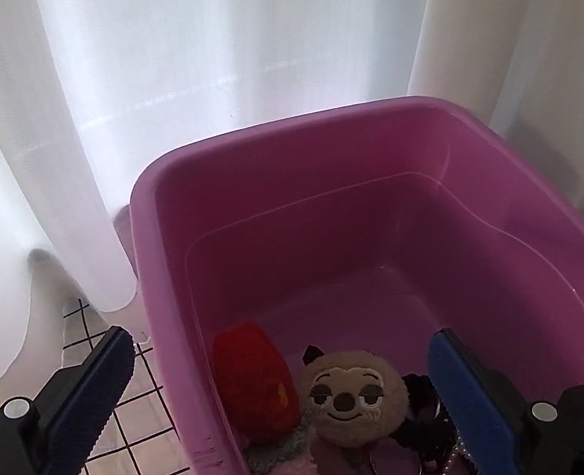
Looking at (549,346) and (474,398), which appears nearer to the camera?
(474,398)

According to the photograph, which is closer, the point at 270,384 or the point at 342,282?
the point at 270,384

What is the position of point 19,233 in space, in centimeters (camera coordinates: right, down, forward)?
(-23.8, -0.2, 27.1)

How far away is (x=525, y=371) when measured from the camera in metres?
0.265

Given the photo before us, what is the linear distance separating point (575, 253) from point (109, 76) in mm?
337

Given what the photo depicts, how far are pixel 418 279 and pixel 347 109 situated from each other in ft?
0.651

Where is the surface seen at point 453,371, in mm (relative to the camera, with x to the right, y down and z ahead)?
(44, 37, 93)

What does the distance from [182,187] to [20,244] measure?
7.37 inches

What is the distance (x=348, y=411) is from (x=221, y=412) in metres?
0.113

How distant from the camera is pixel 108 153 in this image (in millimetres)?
259

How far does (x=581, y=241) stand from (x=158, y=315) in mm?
256

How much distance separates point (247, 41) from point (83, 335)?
0.315m

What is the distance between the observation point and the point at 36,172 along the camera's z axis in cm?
17.6

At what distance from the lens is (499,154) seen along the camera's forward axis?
0.246 m

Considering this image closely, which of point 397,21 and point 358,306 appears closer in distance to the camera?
point 397,21

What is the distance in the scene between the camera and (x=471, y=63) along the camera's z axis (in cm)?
25.2

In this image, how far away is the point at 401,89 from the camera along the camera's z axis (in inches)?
12.54

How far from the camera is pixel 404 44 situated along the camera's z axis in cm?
28.6

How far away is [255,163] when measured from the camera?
0.244 metres

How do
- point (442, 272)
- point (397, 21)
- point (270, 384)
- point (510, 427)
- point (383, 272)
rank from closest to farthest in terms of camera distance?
point (510, 427) → point (270, 384) → point (397, 21) → point (442, 272) → point (383, 272)

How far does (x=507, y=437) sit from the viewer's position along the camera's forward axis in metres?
0.064

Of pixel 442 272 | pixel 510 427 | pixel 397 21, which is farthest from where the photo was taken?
pixel 442 272

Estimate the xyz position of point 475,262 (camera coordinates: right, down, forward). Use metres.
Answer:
(0.156, 0.022, 0.298)
